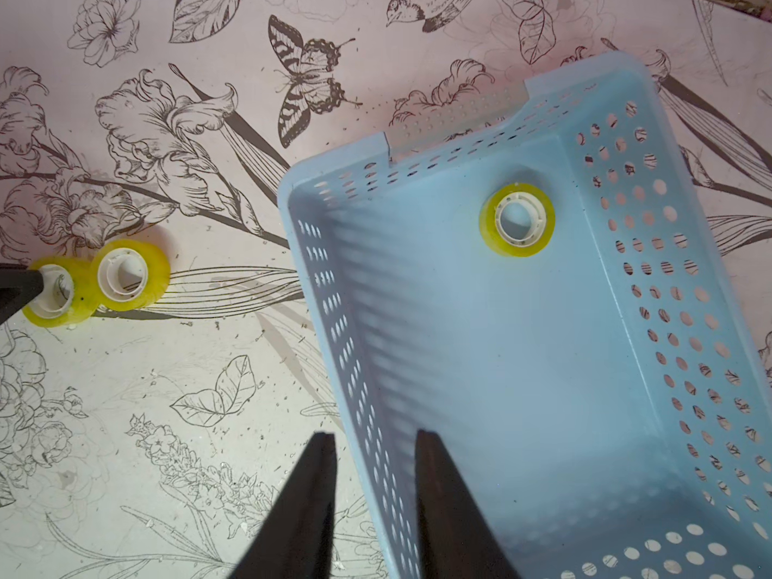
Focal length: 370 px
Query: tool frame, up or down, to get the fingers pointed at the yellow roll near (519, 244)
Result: down
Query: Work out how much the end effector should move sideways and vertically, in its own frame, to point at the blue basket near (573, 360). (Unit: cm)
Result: 14.6cm right, 10.2cm down
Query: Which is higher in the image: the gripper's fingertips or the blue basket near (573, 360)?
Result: the blue basket near (573, 360)
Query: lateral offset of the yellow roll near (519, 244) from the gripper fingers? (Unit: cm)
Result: 10.0cm right
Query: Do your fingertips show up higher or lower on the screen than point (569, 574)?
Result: higher
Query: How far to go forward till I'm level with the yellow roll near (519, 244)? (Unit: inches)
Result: approx. 6.7in
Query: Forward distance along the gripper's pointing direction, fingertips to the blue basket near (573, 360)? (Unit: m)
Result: approx. 0.146m
